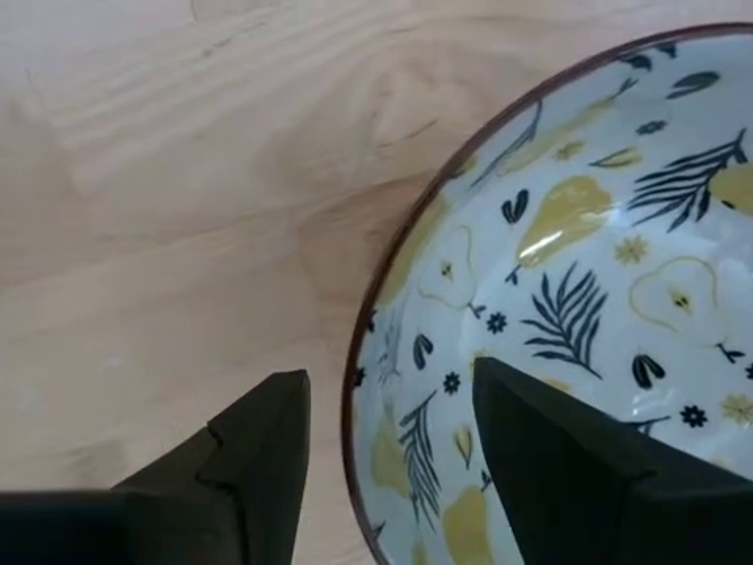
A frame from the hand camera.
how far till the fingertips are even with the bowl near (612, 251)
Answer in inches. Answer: 1 inch
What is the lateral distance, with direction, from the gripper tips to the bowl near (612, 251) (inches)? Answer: 2 inches right
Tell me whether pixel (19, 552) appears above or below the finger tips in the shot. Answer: below
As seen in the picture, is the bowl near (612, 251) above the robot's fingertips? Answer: yes
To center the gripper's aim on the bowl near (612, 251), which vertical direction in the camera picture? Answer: up
